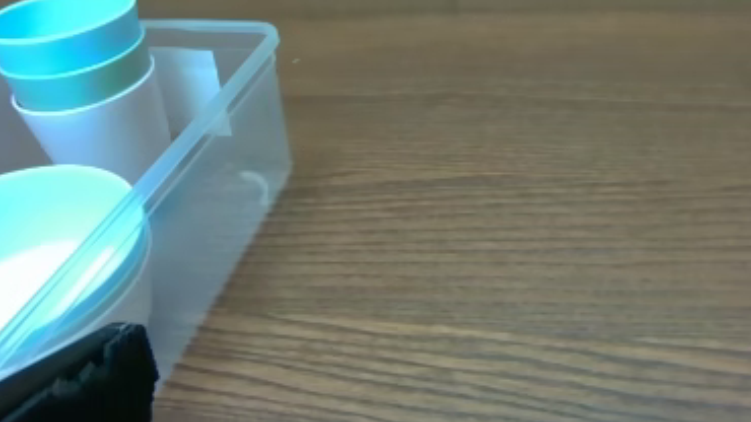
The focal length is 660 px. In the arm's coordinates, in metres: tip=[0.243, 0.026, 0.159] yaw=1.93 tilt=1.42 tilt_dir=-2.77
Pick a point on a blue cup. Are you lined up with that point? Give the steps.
Blue cup: at (100, 29)
Where the gripper would land, going straight down: below the image
Offset right in the image ≈ -0.193 m
Offset up in the image ≈ 0.251 m
Image right, in the arm's axes = (cos(yaw), sin(yaw)) = (cos(1.93), sin(1.93)) = (-0.352, 0.936)
Image up, in the arm's axes = (-sin(yaw), cos(yaw)) = (-0.936, -0.352)
Move = offset right · image right + offset up · image up = -0.193 · (-0.352, 0.936) + 0.251 · (-0.936, -0.352) = (-0.167, -0.269) m
Goal = tip + move = (0.243, 0.026) + (-0.167, -0.269) = (0.076, -0.243) m
Distance to move = √((-0.167)² + (-0.269)²) = 0.317 m
Lined up (within 0.02 m)? 0.317 ≥ 0.02, so no
